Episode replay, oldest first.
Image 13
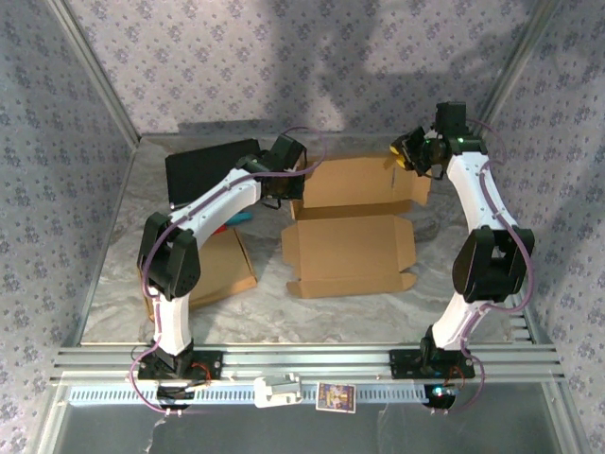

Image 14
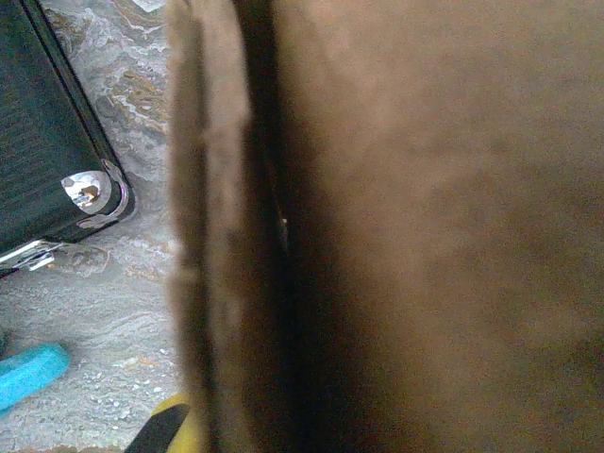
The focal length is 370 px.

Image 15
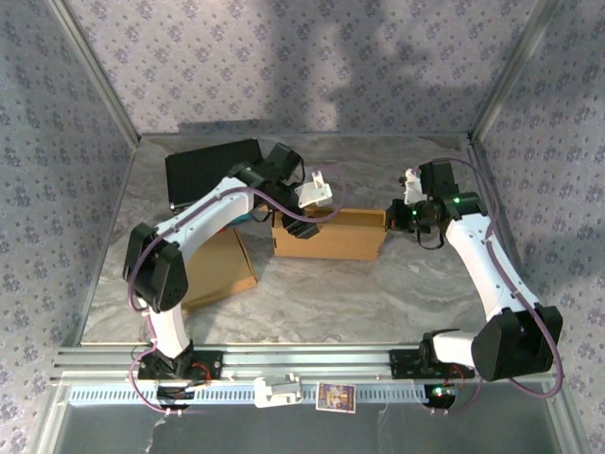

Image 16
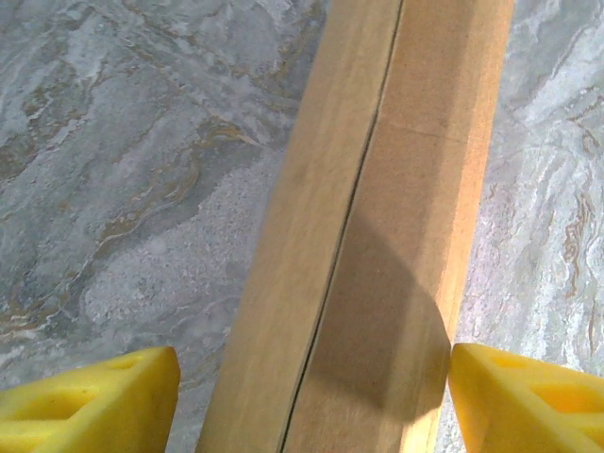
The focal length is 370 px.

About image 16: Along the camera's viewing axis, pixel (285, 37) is 0.287 meters out.
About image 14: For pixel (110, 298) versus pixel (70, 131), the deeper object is pixel (110, 298).
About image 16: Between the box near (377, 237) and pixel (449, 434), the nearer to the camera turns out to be the box near (377, 237).
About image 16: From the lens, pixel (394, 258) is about 0.097 meters away.
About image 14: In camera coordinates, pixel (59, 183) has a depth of 0.163 meters.
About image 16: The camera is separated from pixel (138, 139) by 0.269 meters.
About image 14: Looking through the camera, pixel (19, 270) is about 0.218 meters away.
